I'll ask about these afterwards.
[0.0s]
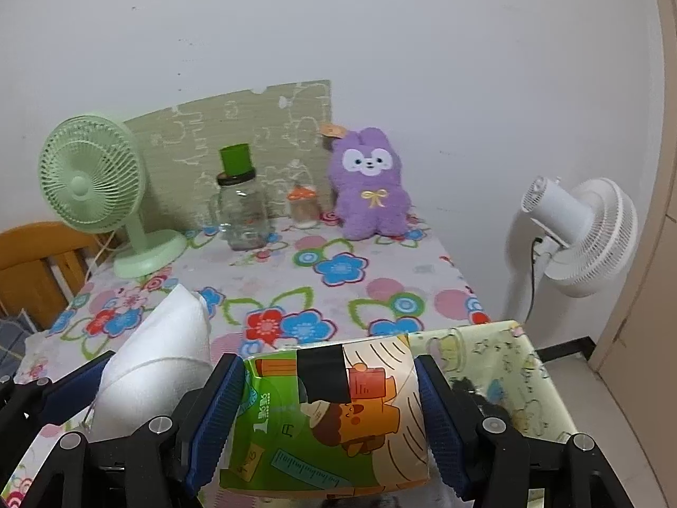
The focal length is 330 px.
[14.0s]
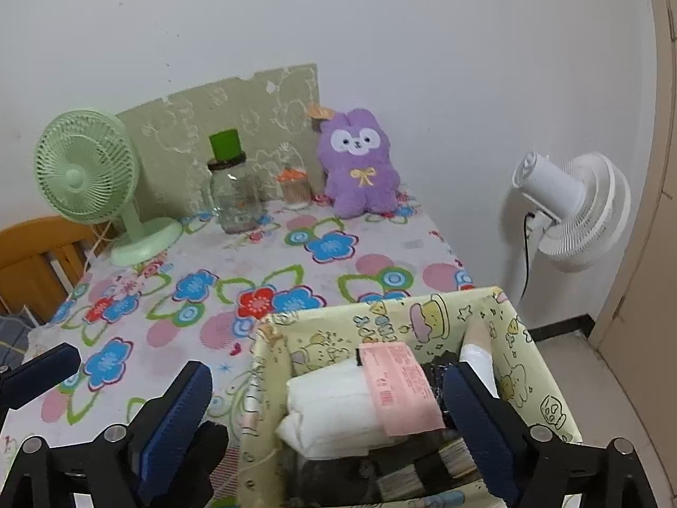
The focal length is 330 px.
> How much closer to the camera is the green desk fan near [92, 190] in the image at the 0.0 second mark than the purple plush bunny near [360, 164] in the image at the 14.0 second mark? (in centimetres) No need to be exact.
14
